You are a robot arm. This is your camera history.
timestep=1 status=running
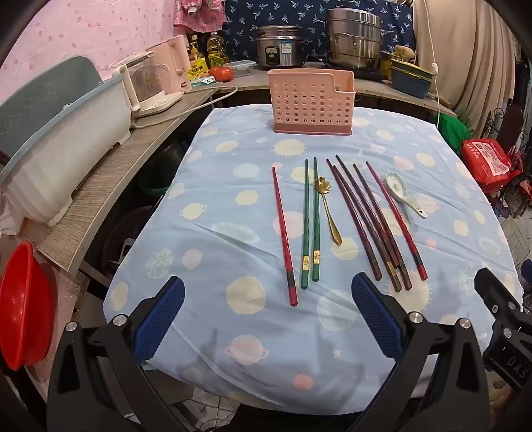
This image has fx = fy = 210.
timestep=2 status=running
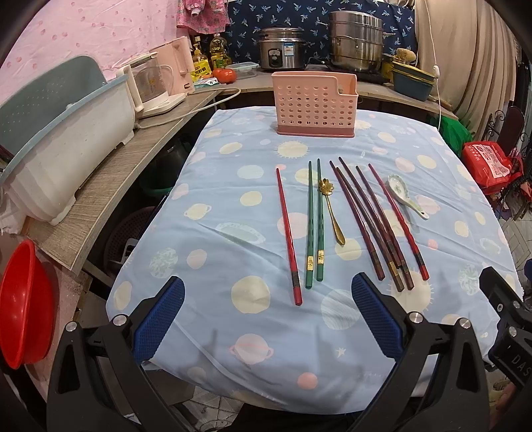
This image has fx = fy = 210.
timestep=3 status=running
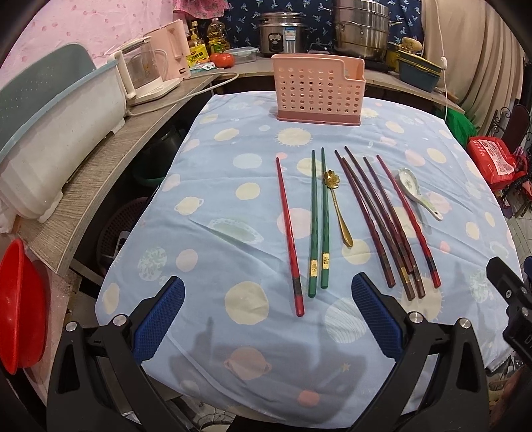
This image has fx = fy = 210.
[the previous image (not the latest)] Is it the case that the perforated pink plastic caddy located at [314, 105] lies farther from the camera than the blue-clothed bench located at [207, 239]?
yep

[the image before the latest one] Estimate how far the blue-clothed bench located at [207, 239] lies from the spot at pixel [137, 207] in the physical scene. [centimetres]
From the spot at pixel [137, 207] to the blue-clothed bench located at [207, 239] it is 54.9 cm.

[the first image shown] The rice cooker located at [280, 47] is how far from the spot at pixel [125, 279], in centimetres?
The distance from the spot at pixel [125, 279] to the rice cooker located at [280, 47] is 107.9 cm.

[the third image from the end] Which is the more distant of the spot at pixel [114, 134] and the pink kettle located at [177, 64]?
Looking at the spot at pixel [114, 134] and the pink kettle located at [177, 64], the one further back is the pink kettle located at [177, 64].

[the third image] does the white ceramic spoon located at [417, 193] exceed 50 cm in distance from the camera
nope

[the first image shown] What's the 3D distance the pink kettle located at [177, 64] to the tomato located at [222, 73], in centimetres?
The estimated distance from the tomato located at [222, 73] to the pink kettle located at [177, 64] is 25.7 cm.

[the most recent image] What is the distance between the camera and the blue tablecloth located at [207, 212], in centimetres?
The image puts the blue tablecloth located at [207, 212] at a depth of 27.2 cm.

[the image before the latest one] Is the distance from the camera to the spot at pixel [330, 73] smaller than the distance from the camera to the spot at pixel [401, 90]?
yep

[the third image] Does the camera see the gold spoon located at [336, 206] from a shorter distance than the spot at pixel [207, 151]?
yep

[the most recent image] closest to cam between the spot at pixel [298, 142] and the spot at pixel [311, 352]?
Looking at the spot at pixel [298, 142] and the spot at pixel [311, 352], what sits nearer the lens is the spot at pixel [311, 352].

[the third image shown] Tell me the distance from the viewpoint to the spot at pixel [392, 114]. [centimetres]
Looking through the camera, the spot at pixel [392, 114] is about 42.0 cm away.

